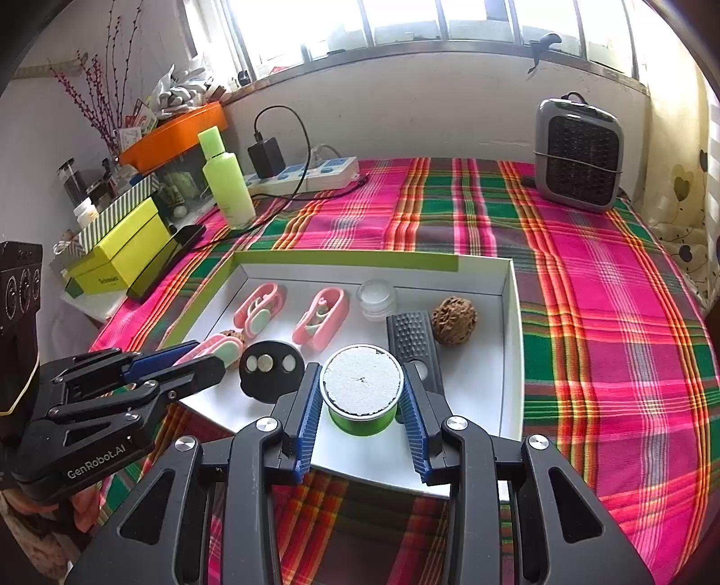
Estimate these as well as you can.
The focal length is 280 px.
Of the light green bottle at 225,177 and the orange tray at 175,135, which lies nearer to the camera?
That would be the light green bottle.
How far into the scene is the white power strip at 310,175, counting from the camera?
Its depth is about 38.3 cm.
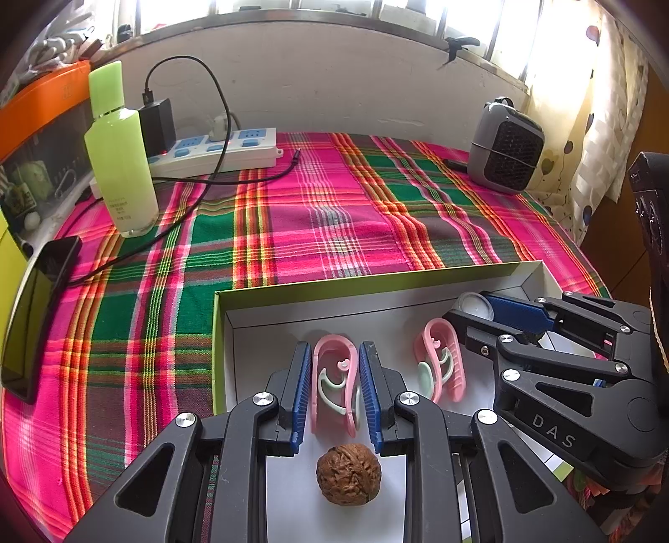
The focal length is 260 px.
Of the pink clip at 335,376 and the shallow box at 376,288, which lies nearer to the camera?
That would be the pink clip.
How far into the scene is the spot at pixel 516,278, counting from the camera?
Its depth is about 17.4 cm.
